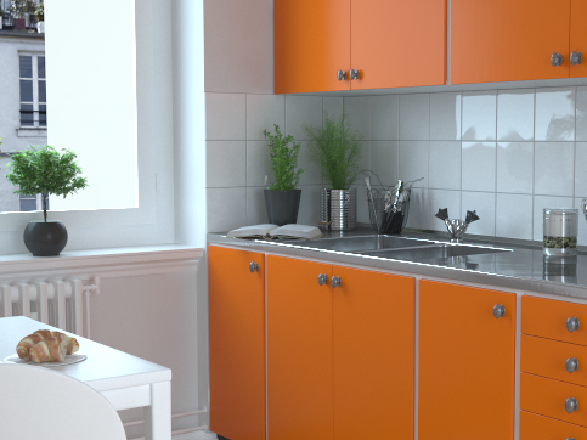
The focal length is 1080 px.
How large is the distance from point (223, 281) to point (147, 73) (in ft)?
2.94

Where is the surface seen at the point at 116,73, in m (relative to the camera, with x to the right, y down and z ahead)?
(-0.69, -0.57, 4.31)

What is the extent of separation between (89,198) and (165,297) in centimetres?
48

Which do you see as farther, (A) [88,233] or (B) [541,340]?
(A) [88,233]

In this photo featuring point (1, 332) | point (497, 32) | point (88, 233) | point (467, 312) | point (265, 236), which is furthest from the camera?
point (88, 233)

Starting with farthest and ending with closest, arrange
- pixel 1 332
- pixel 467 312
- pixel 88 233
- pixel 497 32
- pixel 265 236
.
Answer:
pixel 88 233 > pixel 265 236 > pixel 497 32 > pixel 467 312 > pixel 1 332

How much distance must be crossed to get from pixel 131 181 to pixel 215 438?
1.08 metres

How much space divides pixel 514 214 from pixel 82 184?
5.23 feet

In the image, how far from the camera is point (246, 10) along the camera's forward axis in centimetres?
432

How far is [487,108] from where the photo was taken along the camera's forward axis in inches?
153

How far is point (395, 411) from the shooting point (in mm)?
3336

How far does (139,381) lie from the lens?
2165 mm

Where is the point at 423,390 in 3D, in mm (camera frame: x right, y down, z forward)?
(392, 515, 3219)

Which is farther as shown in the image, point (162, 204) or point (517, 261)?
point (162, 204)

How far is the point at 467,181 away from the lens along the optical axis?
3992 mm

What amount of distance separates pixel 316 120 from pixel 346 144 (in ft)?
1.09

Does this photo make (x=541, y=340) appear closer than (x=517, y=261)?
Yes

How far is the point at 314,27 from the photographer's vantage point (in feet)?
13.6

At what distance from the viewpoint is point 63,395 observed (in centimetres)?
184

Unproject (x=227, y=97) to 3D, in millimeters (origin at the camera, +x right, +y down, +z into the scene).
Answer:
(-256, -482, 4298)

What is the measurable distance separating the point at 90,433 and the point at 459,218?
239cm

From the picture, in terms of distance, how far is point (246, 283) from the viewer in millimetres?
4048

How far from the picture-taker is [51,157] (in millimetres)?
3967
